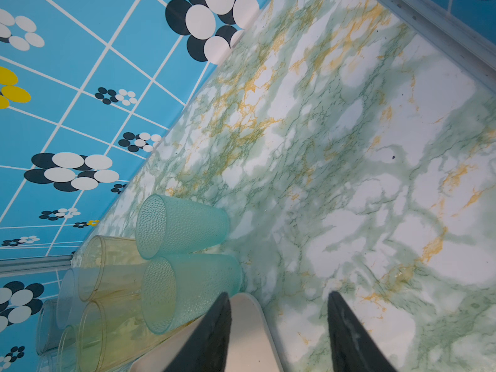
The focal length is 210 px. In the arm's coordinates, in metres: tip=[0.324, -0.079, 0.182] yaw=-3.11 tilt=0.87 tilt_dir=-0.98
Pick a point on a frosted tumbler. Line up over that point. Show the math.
Frosted tumbler: pixel (184, 281)
Going straight down, the gripper lands at: (357, 262)
Offset right in the picture ≈ -0.169 m
Offset up in the picture ≈ -0.019 m
Picture right, in the arm's axes = (cos(yaw), sin(yaw)) = (cos(-3.11), sin(-3.11)) = (-1.000, -0.032)
Picture up, in the arm's axes = (-sin(yaw), cos(yaw)) = (0.032, -1.000)
Move = offset right × picture right + offset up × picture up = -0.169 × (-1.000, -0.032) + (-0.019) × (0.032, -1.000) = (0.168, 0.024) m
Target = tip + move = (0.324, -0.079) + (0.168, 0.024) = (0.492, -0.055) m
Length of the move = √(0.168² + 0.024²) = 0.170 m
Lined up to begin with (within 0.02 m)? 0.170 ≥ 0.02, so no
